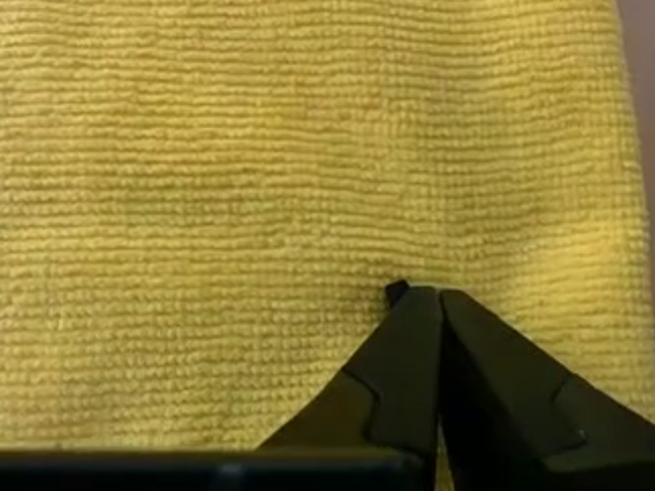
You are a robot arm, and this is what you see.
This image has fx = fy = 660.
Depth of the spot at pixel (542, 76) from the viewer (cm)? 10.7
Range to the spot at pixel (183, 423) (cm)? 10.2
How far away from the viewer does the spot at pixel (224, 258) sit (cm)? 10.5
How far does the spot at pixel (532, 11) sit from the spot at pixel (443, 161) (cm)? 3.1
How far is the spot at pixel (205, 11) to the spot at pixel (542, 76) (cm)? 5.8
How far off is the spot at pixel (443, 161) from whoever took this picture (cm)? 10.7
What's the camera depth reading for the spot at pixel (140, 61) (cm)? 10.9
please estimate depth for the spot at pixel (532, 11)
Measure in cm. 10.9
